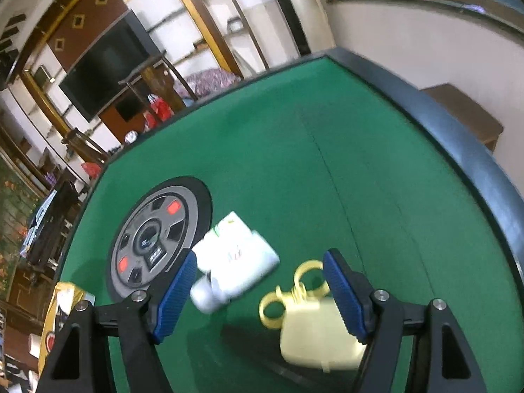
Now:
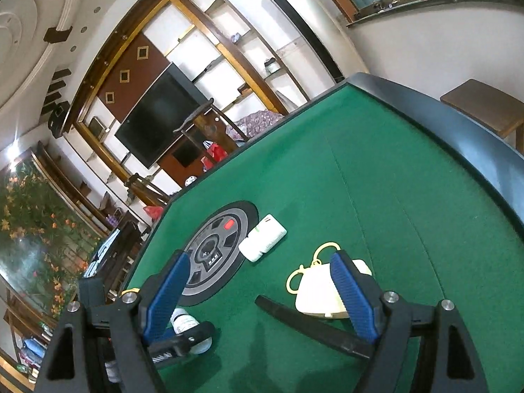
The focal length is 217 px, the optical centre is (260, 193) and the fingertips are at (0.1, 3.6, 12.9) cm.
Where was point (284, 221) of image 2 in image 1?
[248, 215]
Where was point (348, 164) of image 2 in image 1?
[330, 147]
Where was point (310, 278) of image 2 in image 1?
[295, 316]
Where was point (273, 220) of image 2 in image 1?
[237, 222]
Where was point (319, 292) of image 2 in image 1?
[309, 334]
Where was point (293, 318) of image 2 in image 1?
[276, 363]
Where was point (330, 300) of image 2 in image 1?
[324, 344]
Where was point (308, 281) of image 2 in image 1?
[293, 320]
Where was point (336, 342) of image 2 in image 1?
out of view
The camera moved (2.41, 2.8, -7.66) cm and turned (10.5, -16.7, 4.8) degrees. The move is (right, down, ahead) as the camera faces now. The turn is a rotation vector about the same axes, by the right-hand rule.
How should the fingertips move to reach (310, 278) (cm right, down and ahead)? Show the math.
Same point in image 1: (295, 316)
Lens distortion: too large to triangulate
Depth ≈ 17.5 cm
Right of the camera ≈ 4.3 cm
Down from the camera ≈ 7.4 cm
From the fingertips = (right, down, depth) - fingertips = (4.3, 7.4, 17.5) - (0.1, 3.6, 12.9) = (4.2, 3.8, 4.6) cm
Is that point where the fingertips would close? no
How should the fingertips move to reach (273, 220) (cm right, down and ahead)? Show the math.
Same point in image 1: (237, 222)
Lens distortion: small
Corrected for the turn = (237, 222) rotated by (-10.5, 16.7, -4.8) degrees = (306, 264)
Parallax in y = 264 - 220 = 44 px
Pixels from centre = 264 - 193 = 71 px
Depth = (focal length × move down - pixels from centre × move ahead) / parallax = (217 × 2.8 - 71 × (-7.66)) / 44 = (607.6 - (-543.86)) / 44 = 1151.46 / 44 = 26.2 cm
Right of the camera = (x - centre x) × depth / focal length = (273 - 260) × 26.2 / 217 = 1.6 cm
Down from the camera = (y - centre y) × depth / focal length = (220 - 193) × 26.2 / 217 = 3.3 cm
From the fingertips = (right, down, depth) - fingertips = (1.6, 3.3, 26.2) - (0.1, 3.6, 12.9) = (1.5, -0.3, 13.3) cm
Is that point where the fingertips would close? no
